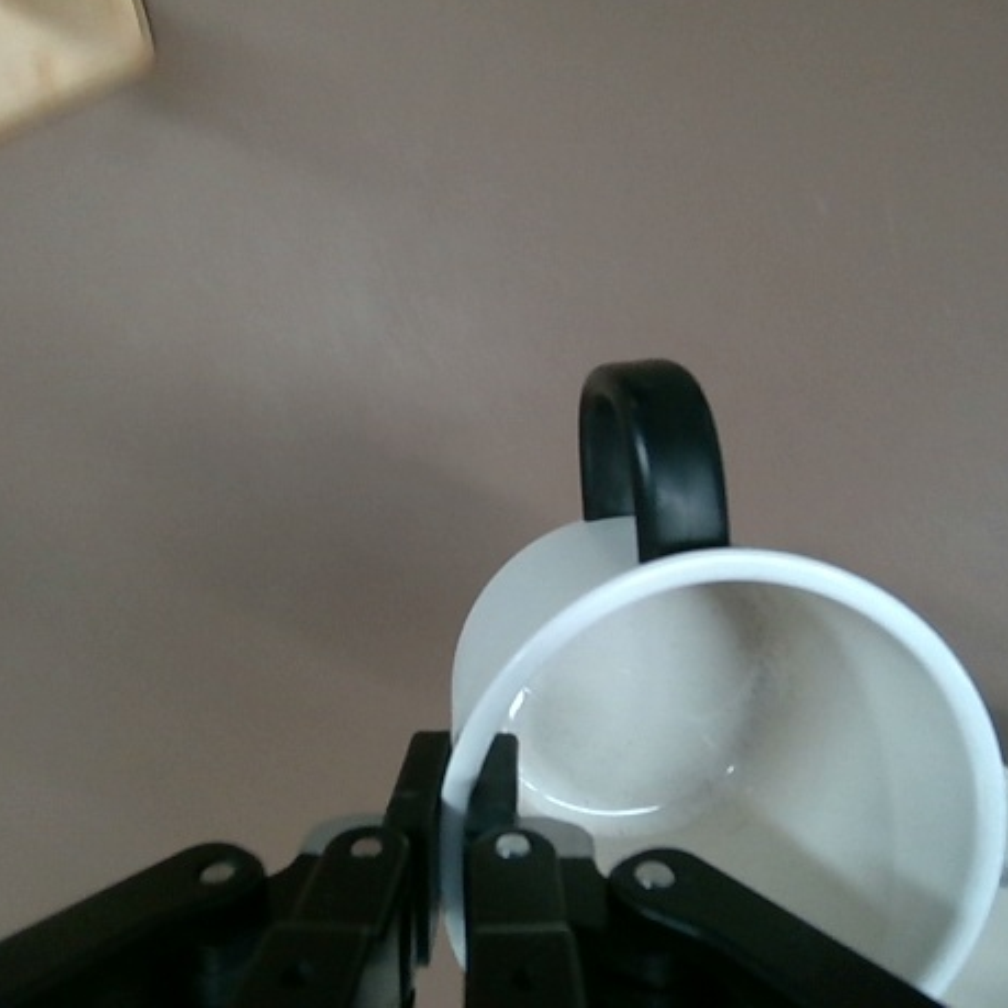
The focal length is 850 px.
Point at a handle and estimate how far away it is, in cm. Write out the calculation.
Pixel: (651, 457)
Edges: (639, 360), (661, 557)
Apparent span = sqrt((661 - 639)**2 + (557 - 360)**2) = 198 px
Physical span ~ 3.5 cm
Distance from the camera = focal length * physical span / apparent span = 850 * 3.5 / 198 = 15.0 cm
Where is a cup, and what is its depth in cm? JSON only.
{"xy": [749, 710], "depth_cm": 20.7}
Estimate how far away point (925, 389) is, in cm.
38.9
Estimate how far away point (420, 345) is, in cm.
44.2
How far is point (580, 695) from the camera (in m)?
0.216
